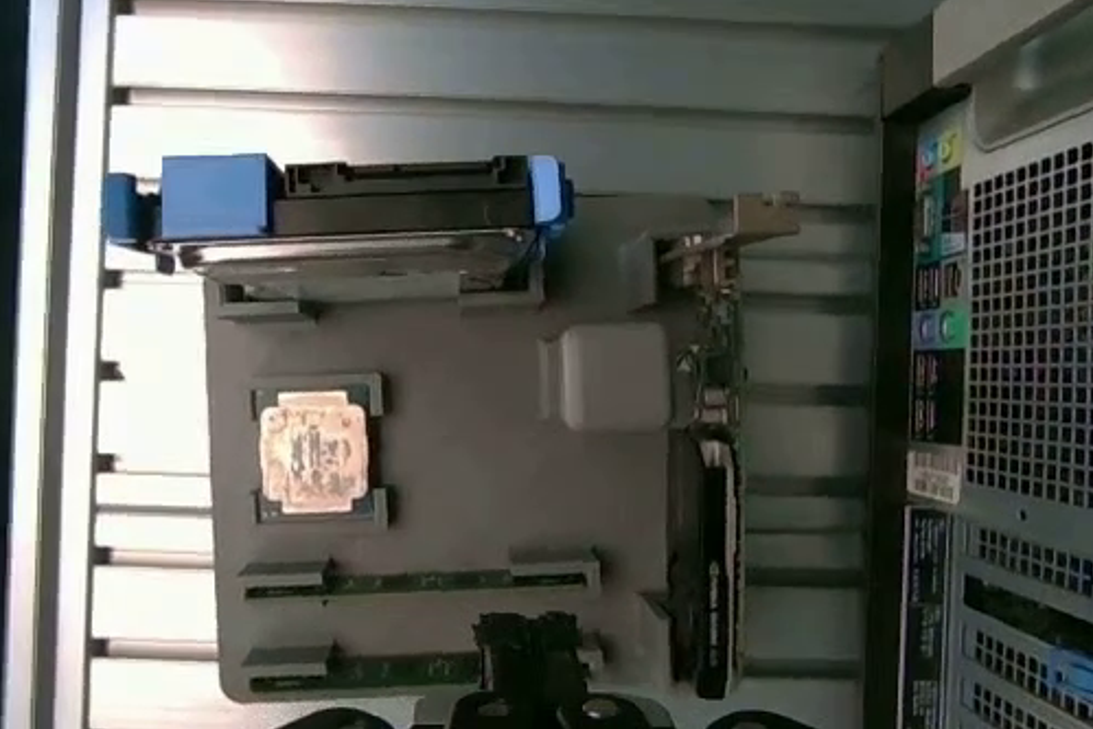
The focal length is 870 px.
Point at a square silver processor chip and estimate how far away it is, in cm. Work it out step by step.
Pixel: (314, 447)
Endpoints: (312, 393), (316, 514)
Size in pixels = sqrt((316 - 312)**2 + (514 - 393)**2) = 121 px
Actual size ~ 4.9 cm
Depth = focal length * actual size / size in pixels = 870 * 4.9 / 121 = 35.2 cm
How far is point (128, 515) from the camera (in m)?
0.37
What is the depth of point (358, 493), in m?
0.35
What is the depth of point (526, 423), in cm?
36.2
